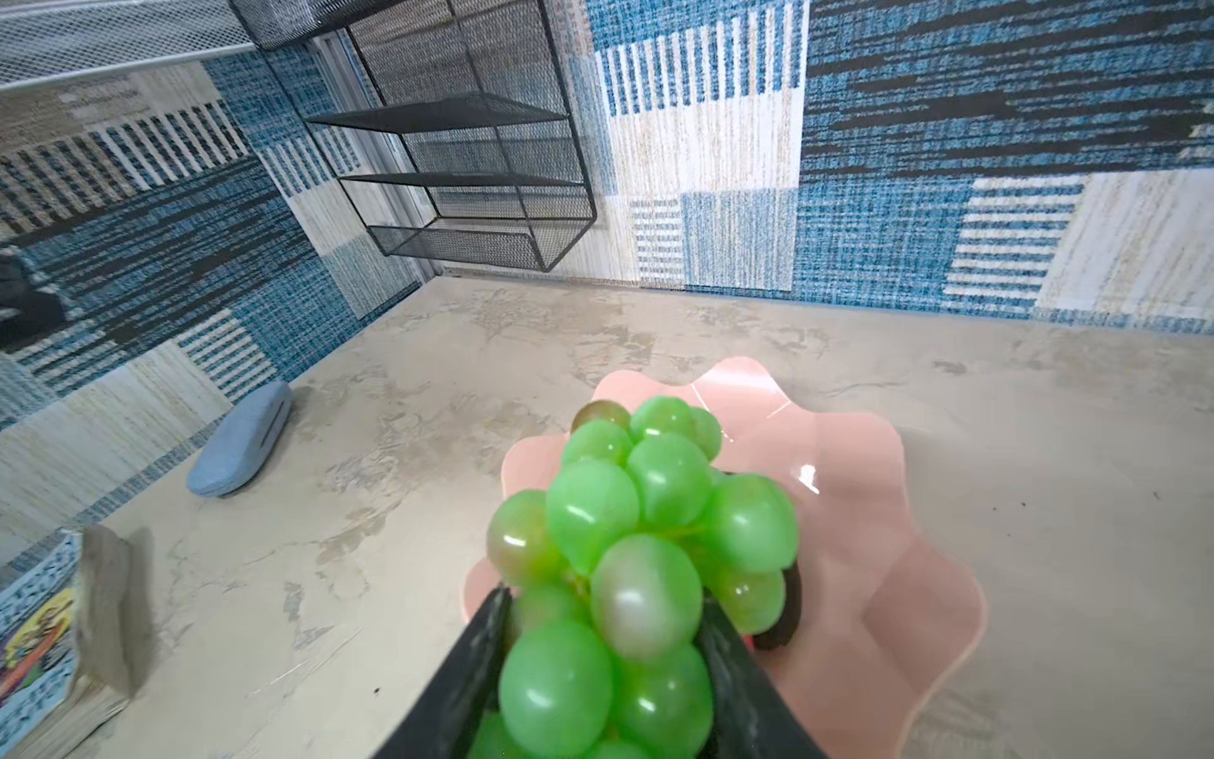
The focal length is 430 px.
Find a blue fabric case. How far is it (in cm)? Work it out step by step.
Position in the image: (234, 454)
Endpoints: (206, 496), (282, 381)
Apparent span = √((282 − 206)² + (496 − 381)²) = 138 px
True span ≈ 14.4 cm
Distance from the camera = focal length × true span ÷ apparent span = 430 × 14.4 ÷ 138 = 44.9 cm
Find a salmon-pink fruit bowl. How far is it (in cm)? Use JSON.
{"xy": [891, 628], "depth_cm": 19.8}
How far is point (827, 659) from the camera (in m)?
0.208
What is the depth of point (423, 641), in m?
0.286
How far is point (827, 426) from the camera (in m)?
0.273
